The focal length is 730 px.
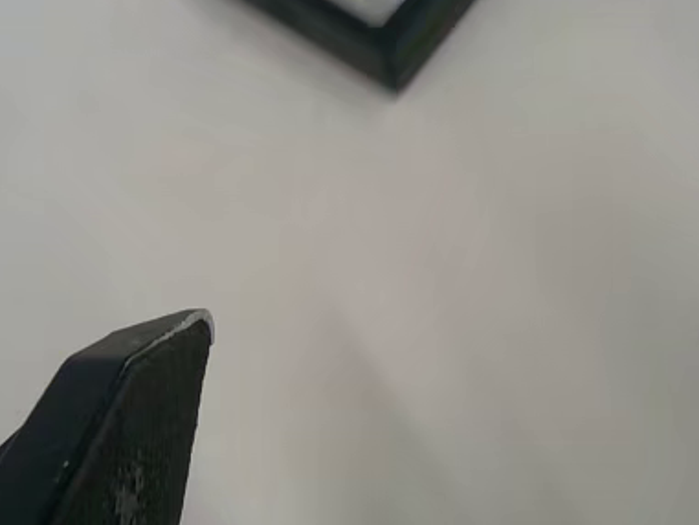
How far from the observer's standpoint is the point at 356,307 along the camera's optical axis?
168mm

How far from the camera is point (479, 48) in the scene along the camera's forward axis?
7.40 inches

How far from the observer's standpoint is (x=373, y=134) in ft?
0.60

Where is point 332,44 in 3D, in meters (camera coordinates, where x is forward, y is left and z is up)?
(0.188, 0.004, 0.056)

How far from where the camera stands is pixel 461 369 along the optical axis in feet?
0.52

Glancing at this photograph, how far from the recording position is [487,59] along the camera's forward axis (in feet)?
0.61

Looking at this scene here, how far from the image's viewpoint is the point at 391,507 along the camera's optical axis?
150 millimetres

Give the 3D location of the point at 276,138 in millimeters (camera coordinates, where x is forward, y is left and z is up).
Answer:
(189, 19, 32)

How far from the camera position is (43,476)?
62 mm

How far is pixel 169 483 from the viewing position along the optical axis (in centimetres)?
8.3

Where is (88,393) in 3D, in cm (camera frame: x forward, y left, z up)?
(7.1, 2.5, -1.3)

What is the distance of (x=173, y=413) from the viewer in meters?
0.09
